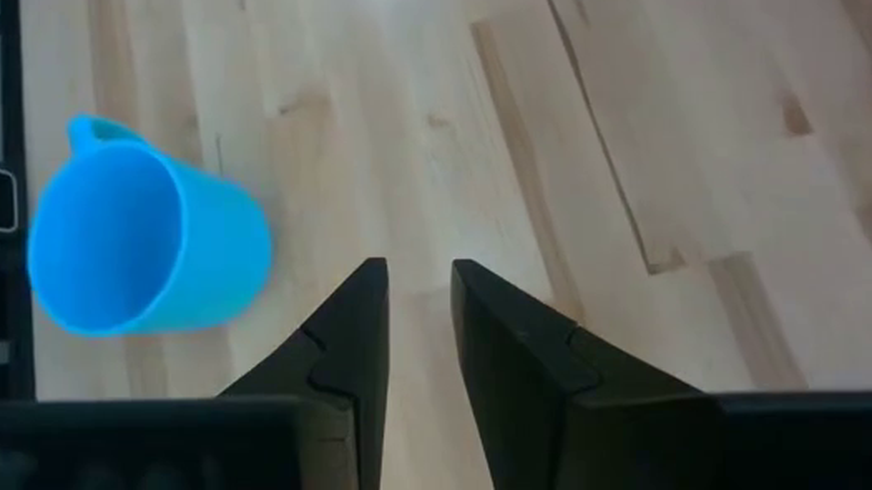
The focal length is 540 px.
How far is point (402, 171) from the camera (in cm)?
29.5
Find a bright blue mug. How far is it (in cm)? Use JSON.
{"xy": [148, 231], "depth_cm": 30.2}
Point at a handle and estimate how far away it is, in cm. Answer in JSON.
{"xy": [90, 130], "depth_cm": 26.6}
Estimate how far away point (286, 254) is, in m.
0.305
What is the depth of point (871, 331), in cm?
22.1
